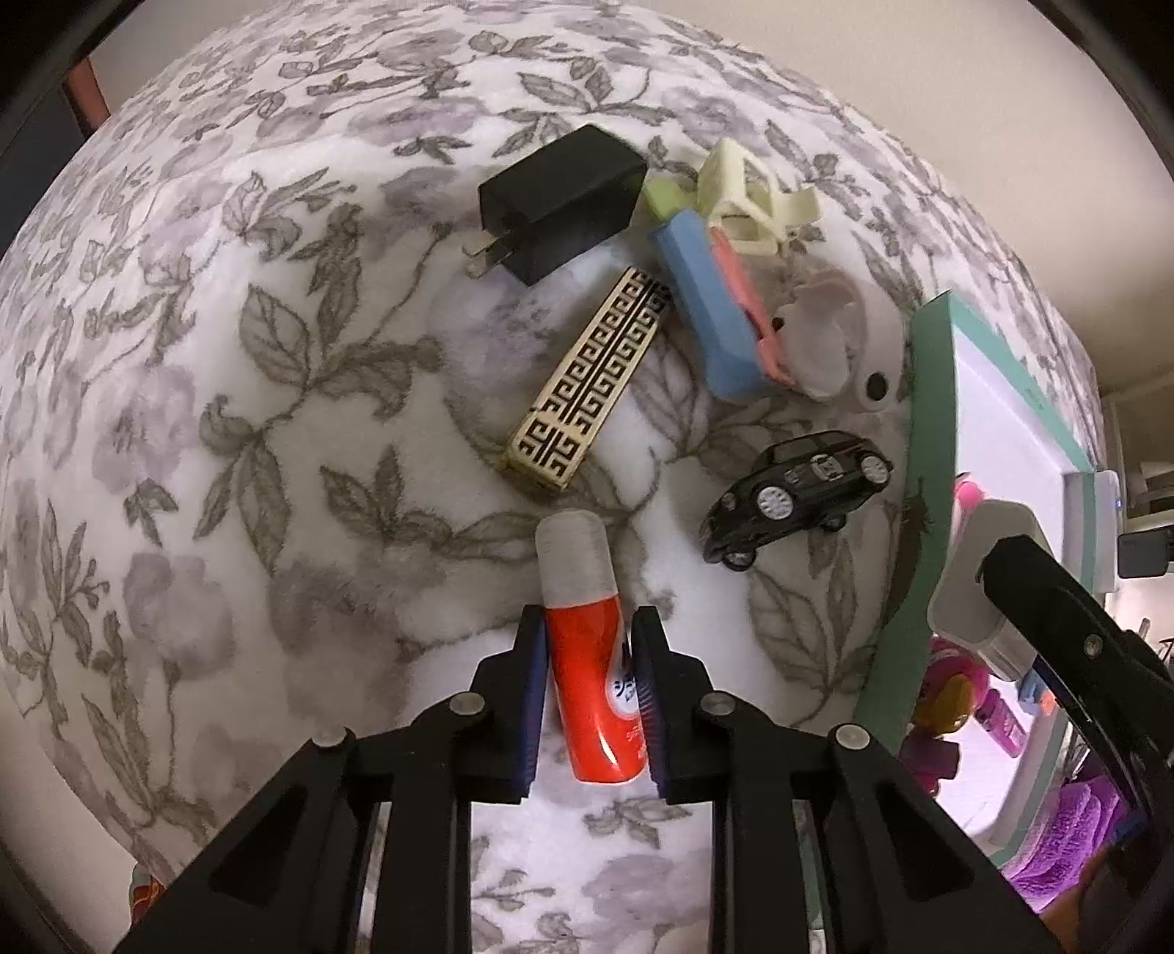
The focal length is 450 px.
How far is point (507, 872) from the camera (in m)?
0.112
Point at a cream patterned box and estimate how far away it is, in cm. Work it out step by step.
Pixel: (591, 379)
Endpoints: (560, 362), (619, 398)
Size in the image = sqrt((619 - 560)^2 + (398 - 362)^2) = 69 px
Real size ≈ 2.1 cm
Distance = focal length * real size / size in the image = 450 * 2.1 / 69 = 13.7 cm
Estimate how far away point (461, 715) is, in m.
0.074
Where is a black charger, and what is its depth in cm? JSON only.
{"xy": [562, 202], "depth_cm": 11.0}
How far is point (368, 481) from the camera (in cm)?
12.6
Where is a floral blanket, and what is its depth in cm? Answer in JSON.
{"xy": [221, 368], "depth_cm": 12.1}
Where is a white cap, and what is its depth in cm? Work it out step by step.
Pixel: (584, 588)
Endpoints: (538, 563), (609, 551)
Size in the image = sqrt((609 - 538)^2 + (563 - 551)^2) = 72 px
Real size ≈ 1.9 cm
Distance = focal length * real size / size in the image = 450 * 1.9 / 72 = 11.9 cm
